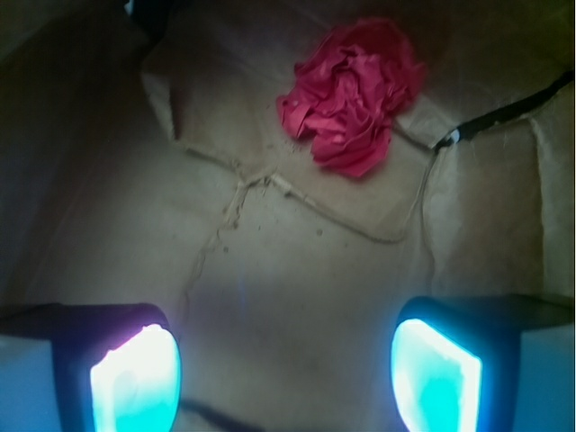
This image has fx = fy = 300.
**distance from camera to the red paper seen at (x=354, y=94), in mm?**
The depth is 122 mm.

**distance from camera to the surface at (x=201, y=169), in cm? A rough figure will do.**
That's 15 cm.

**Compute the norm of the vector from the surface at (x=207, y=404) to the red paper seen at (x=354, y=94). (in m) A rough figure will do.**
approx 0.15 m

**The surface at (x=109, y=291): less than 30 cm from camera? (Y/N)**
Y

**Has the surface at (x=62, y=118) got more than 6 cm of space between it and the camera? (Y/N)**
Y

